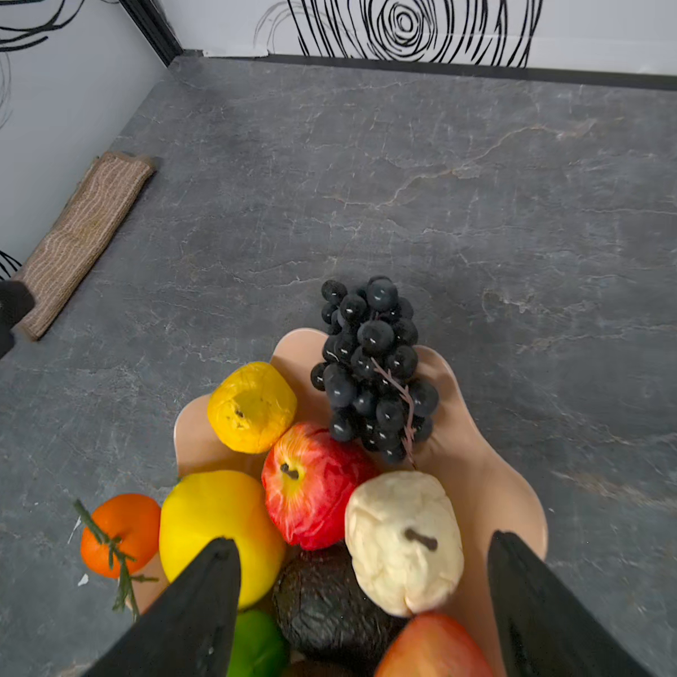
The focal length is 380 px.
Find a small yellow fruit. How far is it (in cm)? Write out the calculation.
Position in the image: (252, 403)
Edges: (223, 381), (280, 435)
Apparent span = √((280 − 223)² + (435 − 381)²) = 79 px
Actual span ≈ 4.9 cm
Depth = focal length × actual span / apparent span = 380 × 4.9 / 79 = 23.6 cm
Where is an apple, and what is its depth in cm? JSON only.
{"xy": [316, 469], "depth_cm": 22.0}
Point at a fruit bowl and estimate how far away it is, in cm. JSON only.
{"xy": [493, 497], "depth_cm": 21.1}
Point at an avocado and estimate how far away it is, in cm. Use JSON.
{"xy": [335, 626], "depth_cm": 20.2}
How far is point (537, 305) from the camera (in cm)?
29.4
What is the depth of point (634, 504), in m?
0.232
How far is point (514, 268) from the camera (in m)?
0.311
